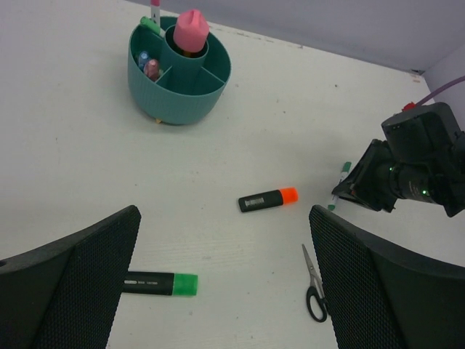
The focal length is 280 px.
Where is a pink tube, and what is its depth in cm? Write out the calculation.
Position in the image: (190, 30)
Edges: (175, 26), (207, 35)
Apparent size = sqrt((207 - 175)^2 + (35 - 26)^2) = 33 px
Actual size: about 4.2 cm
Depth = focal length * actual size / apparent size = 280 * 4.2 / 33 = 35.6 cm
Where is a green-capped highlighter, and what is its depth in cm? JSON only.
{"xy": [160, 284], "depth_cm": 35.4}
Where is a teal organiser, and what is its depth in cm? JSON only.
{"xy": [175, 102], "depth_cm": 39.3}
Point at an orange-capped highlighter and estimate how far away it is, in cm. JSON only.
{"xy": [269, 200], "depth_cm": 46.1}
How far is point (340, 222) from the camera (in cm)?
11.9
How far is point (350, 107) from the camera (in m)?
0.658
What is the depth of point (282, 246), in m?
0.454
